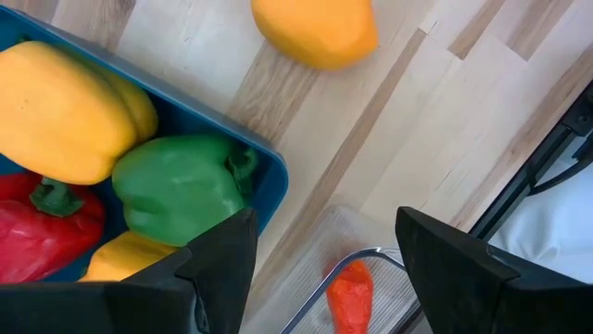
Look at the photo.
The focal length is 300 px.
**What's the distance between the gripper's fingertips and the green pepper at (182, 176)? Use a full sentence.**
Distance from the claw tips to the green pepper at (182, 176) is estimated at 0.101 metres.

**How should the TCP move, along its own three axes, to reach the red pepper at (348, 293)? Use a full sentence.**
The fingertips will meet the red pepper at (348, 293) after a gripper-frame move of 0.030 metres to the right, 0.124 metres down and 0.100 metres forward.

**what in-plane offset gets the end effector aligned with the blue tray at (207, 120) in the wrist cam view
Use a full sentence.**
To aim the arm at the blue tray, jog it 0.061 metres to the left and 0.025 metres up.

